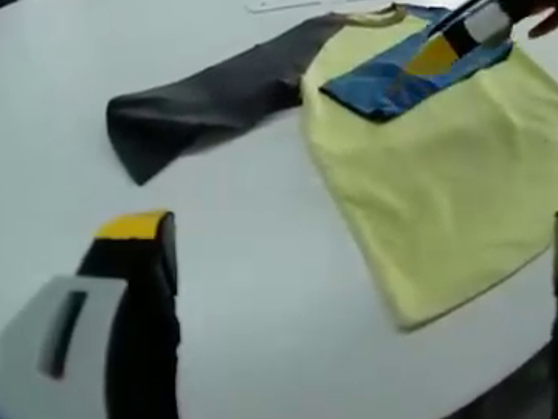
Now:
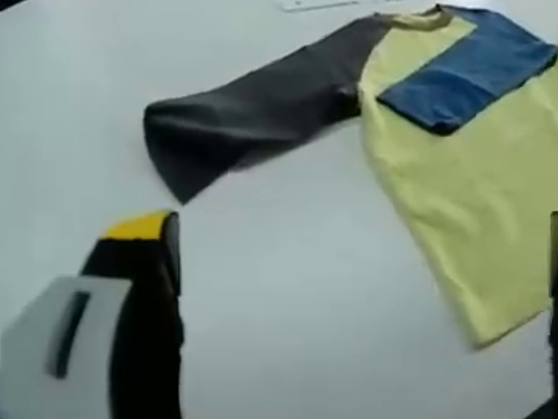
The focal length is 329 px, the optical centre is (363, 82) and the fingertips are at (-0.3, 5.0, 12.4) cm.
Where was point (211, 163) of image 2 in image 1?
[164, 148]
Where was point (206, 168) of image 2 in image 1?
[161, 152]
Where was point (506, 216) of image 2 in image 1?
[441, 200]
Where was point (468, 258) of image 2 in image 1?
[400, 241]
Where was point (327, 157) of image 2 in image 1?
[268, 143]
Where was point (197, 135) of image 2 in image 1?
[153, 123]
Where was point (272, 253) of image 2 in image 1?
[212, 229]
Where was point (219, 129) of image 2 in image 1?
[173, 118]
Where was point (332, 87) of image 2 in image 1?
[278, 79]
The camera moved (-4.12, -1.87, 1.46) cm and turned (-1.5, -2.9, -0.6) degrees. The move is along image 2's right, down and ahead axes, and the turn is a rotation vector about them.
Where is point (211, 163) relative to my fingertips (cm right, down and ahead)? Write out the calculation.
Same point in image 1: (164, 148)
Lens distortion: too large to triangulate
Depth by eye ~ 26.2 cm
Right of the camera ~ -13.4 cm
Down from the camera ~ 7.2 cm
From the fingertips = (right, down, depth) - fingertips = (-13.4, 7.2, 26.2) - (-0.3, 5.0, 12.4) = (-13.1, 2.2, 13.8) cm
Between the fingers? no
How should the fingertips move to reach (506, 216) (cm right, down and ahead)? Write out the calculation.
Same point in image 1: (441, 200)
Lens distortion: too large to triangulate
Depth by eye ~ 23.4 cm
Right of the camera ~ 11.6 cm
Down from the camera ~ 10.9 cm
From the fingertips = (right, down, depth) - fingertips = (11.6, 10.9, 23.4) - (-0.3, 5.0, 12.4) = (11.9, 5.9, 11.0) cm
Between the fingers? no
